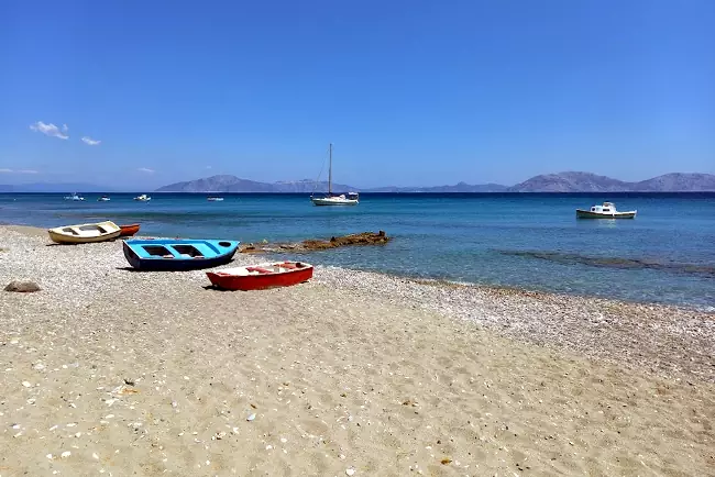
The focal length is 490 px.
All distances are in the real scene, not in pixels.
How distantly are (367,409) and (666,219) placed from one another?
74.3 m

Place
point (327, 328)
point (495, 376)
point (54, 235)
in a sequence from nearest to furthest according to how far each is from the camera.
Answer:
1. point (495, 376)
2. point (327, 328)
3. point (54, 235)

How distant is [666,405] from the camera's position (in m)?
8.50

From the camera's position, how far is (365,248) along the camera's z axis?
33.5 metres

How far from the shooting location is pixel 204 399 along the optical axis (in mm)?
7684

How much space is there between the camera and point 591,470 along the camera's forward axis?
20.7ft

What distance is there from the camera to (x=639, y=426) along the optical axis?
300 inches

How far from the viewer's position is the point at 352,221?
66125mm

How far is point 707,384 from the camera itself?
379 inches

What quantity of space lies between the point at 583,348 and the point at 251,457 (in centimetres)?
879

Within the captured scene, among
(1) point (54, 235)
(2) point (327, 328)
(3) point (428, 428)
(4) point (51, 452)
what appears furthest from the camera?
(1) point (54, 235)

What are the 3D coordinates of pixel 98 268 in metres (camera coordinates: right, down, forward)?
(-11.66, 1.36, 22.03)

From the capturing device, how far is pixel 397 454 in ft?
21.0

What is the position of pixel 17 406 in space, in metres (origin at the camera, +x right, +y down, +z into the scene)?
(-4.87, 2.40, 7.00)

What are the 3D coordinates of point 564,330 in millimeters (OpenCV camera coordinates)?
(5671, 2512, 13391)

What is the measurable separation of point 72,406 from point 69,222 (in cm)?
6267

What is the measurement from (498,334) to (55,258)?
75.8 feet

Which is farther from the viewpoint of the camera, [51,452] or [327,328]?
[327,328]

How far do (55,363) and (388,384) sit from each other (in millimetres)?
6047

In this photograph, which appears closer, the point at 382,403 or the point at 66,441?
the point at 66,441

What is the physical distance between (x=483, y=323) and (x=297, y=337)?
5.45m

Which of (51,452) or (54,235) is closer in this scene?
(51,452)

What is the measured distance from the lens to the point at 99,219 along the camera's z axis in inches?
2655
